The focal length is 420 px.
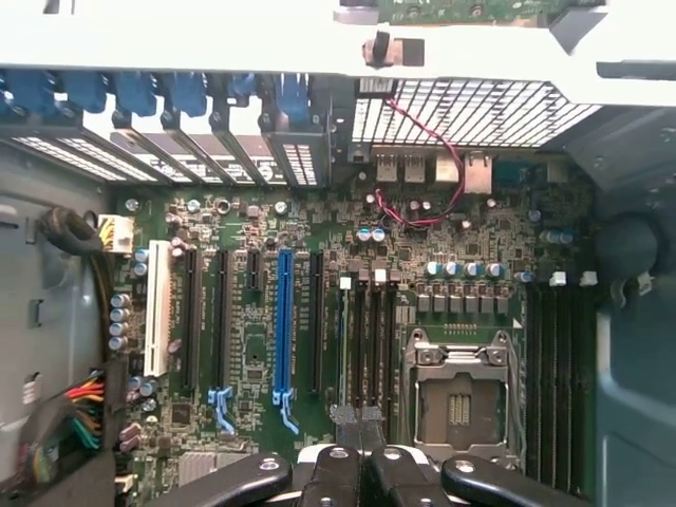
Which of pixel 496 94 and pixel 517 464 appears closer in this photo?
pixel 496 94

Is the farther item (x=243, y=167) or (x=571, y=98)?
(x=243, y=167)

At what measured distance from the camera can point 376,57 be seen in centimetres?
13.2

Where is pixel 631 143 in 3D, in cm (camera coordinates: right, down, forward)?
(13.7, -5.4, 19.2)

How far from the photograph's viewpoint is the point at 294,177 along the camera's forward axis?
0.828ft

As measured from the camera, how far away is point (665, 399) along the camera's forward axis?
22.3cm

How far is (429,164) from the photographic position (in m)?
0.267

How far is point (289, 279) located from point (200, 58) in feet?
0.519

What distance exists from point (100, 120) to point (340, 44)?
4.34 inches

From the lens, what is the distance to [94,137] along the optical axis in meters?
0.187

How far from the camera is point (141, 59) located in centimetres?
13.3

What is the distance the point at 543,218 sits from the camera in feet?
0.928

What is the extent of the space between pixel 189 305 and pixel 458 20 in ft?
0.860

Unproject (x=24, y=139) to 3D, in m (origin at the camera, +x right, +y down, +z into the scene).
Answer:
(-0.143, -0.054, 0.188)

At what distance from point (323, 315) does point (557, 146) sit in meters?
0.176

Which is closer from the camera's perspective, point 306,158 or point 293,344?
point 306,158

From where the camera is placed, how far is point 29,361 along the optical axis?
214mm
